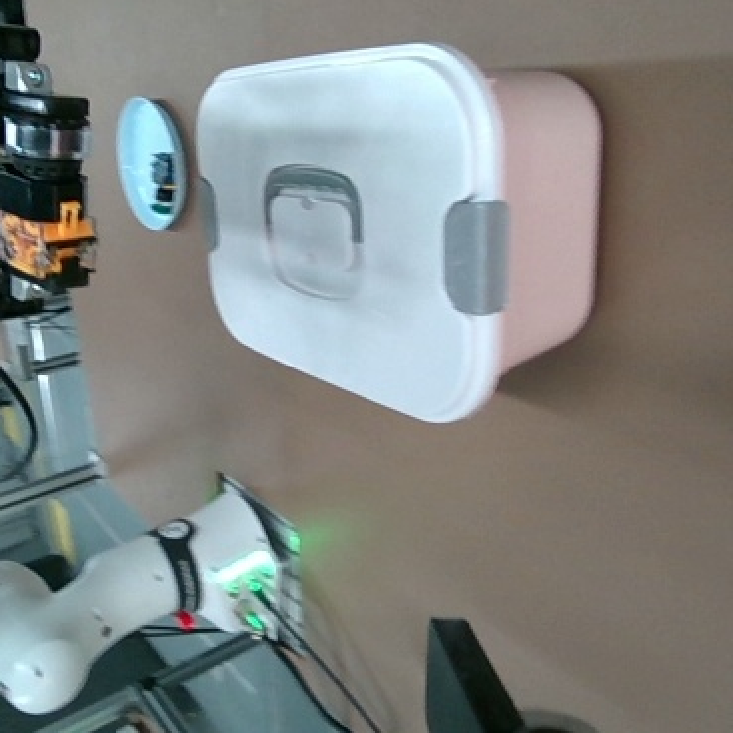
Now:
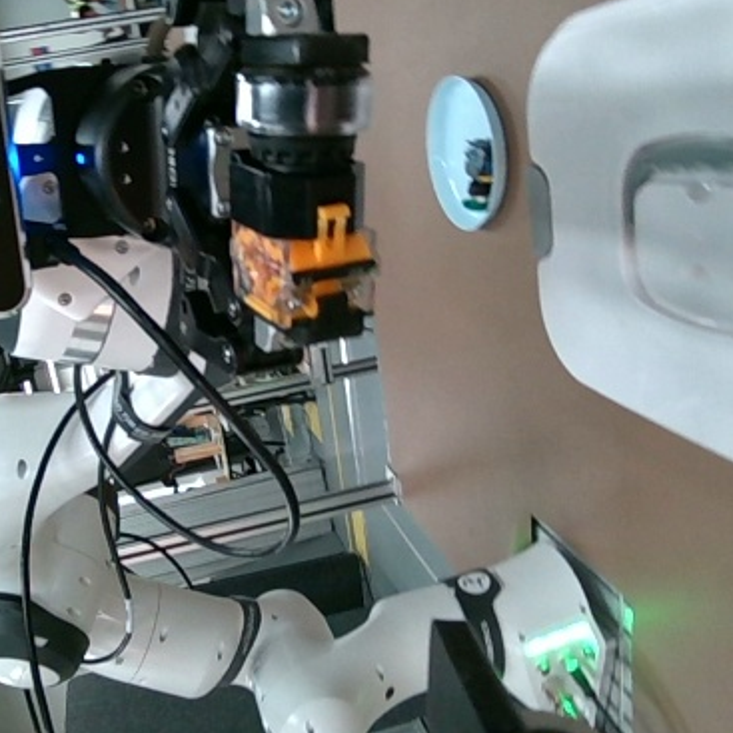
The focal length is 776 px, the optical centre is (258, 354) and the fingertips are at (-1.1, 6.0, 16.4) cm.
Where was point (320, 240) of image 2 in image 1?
[62, 223]
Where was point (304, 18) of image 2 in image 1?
[44, 82]
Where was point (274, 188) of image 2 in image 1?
[33, 189]
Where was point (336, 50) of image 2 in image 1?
[69, 107]
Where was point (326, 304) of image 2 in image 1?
[65, 263]
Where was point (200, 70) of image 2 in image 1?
out of view
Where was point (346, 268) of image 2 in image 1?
[78, 241]
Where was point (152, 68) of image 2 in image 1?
out of view
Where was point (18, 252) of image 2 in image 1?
out of view
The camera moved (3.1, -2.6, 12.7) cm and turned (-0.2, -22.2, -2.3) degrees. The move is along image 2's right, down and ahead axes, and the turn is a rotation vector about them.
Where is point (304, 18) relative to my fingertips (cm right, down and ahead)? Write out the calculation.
Same point in image 1: (44, 82)
Lens distortion: small
Without the rotation = (44, 82) rotated by (0.2, 22.2, 2.3) degrees = (361, 84)
Shift in y = 84 - 18 = 66 px
Pixels from centre = 84 - 354 = -270 px
Depth = (focal length * move down - pixels from centre * move ahead) / shift = (776 * (-2.6) - (-270) * 12.7) / 66 = (-2017.6 - (-3429)) / 66 = 1411.4 / 66 = 21.4 cm
Right of the camera = (x - centre x) * depth / focal length = (304 - 258) * 21.4 / 776 = 1.3 cm
Down from the camera = (y - centre y) * depth / focal length = (18 - 354) * 21.4 / 776 = -9.3 cm
From the fingertips = (right, down, depth) - fingertips = (1.3, -9.3, 21.4) - (-1.1, 6.0, 16.4) = (2.4, -15.3, 5.0) cm
Between the fingers? no
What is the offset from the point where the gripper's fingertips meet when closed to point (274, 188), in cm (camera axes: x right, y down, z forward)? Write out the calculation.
Same point in image 1: (33, 189)
Lens distortion: small
Without the rotation = (33, 189) rotated by (0.2, 22.2, 2.3) degrees = (346, 189)
Shift in x = 346 - 274 = 72 px
Pixels from centre = 346 - 258 = 88 px
Depth = (focal length * move right - pixels from centre * move ahead) / shift = (776 * 3.1 - 88 * 12.7) / 72 = (2405.6 - 1117.6) / 72 = 1288 / 72 = 17.9 cm
Right of the camera = (x - centre x) * depth / focal length = (274 - 258) * 17.9 / 776 = 0.4 cm
Down from the camera = (y - centre y) * depth / focal length = (188 - 354) * 17.9 / 776 = -3.8 cm
From the fingertips = (right, down, depth) - fingertips = (0.4, -3.8, 17.9) - (-1.1, 6.0, 16.4) = (1.5, -9.8, 1.5) cm
Between the fingers? no
